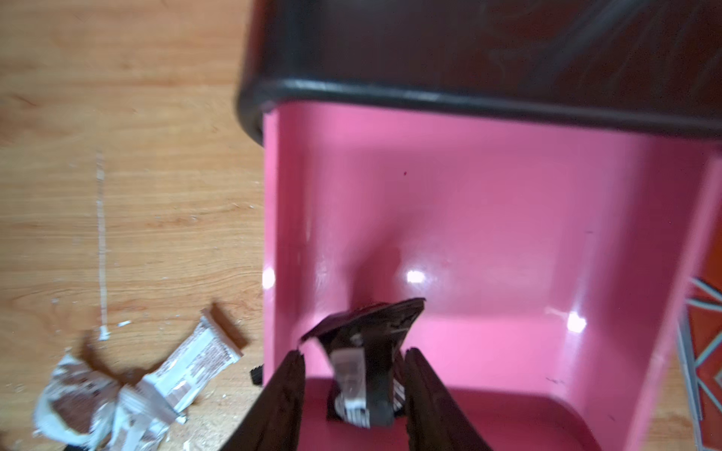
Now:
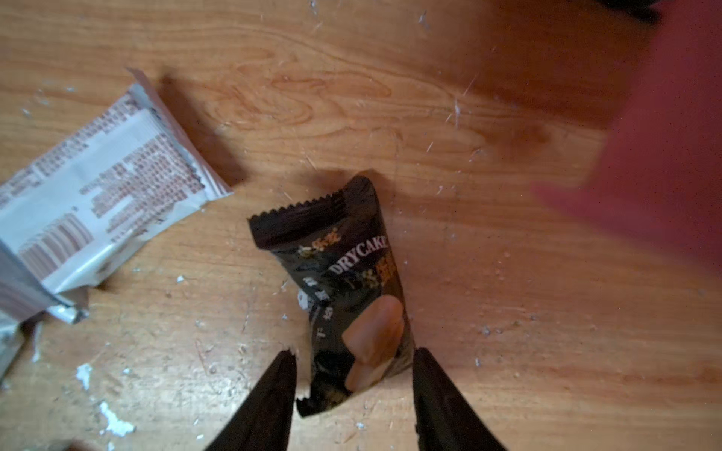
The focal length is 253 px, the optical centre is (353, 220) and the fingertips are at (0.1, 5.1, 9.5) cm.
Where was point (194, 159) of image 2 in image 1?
[227, 346]
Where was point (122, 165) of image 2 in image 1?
[200, 354]
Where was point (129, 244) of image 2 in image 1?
[203, 385]
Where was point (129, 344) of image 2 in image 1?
[204, 430]
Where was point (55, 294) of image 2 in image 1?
[178, 412]
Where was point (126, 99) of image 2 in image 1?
[200, 324]
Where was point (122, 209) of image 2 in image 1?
[201, 372]
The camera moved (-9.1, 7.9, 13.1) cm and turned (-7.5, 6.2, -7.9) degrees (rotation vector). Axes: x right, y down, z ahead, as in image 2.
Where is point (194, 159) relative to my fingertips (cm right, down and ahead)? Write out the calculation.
Same point in image 1: (227, 346)
Lens distortion: small, but non-square pixels can throw off triangulation
Depth ≈ 9.4 cm
Right of the camera ≈ -5.9 cm
Down from the camera ≈ -2.1 cm
From the fingertips = (right, down, depth) - fingertips = (-5.9, -2.1, 9.4) - (0.1, 5.1, 9.5) = (-6.0, -7.2, -0.1) cm
Would closing now pinch that exact spot? no
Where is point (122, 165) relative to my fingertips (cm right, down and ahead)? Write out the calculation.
Same point in image 1: (200, 354)
Lens distortion: small, but non-square pixels can throw off triangulation
Depth ≈ 9.1 cm
Right of the camera ≈ -8.4 cm
Down from the camera ≈ -1.8 cm
From the fingertips = (right, down, depth) - fingertips = (-8.4, -1.8, 9.1) - (0.1, 5.1, 9.5) = (-8.5, -6.9, -0.4) cm
Would closing now pinch that exact spot? no
